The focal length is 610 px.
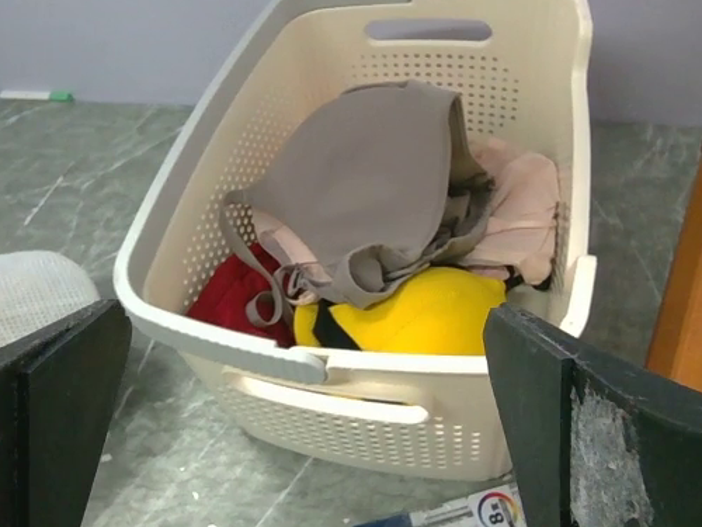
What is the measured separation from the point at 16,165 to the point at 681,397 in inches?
32.45

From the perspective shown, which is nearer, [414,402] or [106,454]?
[414,402]

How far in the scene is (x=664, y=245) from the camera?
548 mm

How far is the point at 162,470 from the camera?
1.567 ft

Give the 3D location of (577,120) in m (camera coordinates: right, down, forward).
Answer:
(0.160, -0.102, 0.433)

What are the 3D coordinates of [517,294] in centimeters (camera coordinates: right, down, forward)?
(13.3, 2.4, 49.6)

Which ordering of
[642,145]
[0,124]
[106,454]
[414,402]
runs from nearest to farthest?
[414,402], [106,454], [642,145], [0,124]

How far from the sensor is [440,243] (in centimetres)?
46.5

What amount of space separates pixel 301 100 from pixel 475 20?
0.575 ft

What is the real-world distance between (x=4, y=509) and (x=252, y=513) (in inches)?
15.14

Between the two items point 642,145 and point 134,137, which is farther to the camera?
point 134,137

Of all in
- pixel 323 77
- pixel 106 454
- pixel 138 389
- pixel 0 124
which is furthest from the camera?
pixel 0 124

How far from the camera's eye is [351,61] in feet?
1.891

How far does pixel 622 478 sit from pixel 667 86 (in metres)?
0.638

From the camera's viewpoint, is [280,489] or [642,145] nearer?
[280,489]

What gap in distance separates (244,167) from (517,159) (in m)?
0.232

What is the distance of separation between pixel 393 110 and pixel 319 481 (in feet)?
0.909

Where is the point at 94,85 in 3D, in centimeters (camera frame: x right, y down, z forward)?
(-34.7, -24.1, 80.0)

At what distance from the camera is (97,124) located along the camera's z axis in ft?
2.561

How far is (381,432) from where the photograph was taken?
1.240 ft

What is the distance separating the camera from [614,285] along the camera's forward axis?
1.731ft

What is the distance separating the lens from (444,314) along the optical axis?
0.400 meters

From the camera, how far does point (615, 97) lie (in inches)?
25.11
